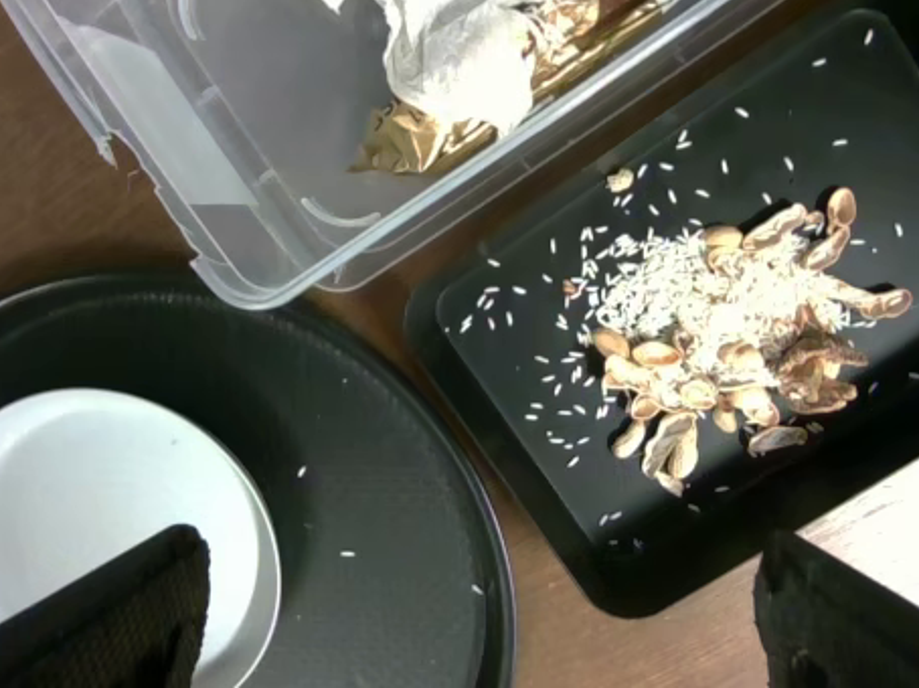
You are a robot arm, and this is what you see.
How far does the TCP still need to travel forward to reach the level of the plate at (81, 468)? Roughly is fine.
0.21 m more.

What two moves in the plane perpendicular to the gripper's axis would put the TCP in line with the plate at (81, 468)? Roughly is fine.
Move 0.21 m to the left and 0.14 m down.

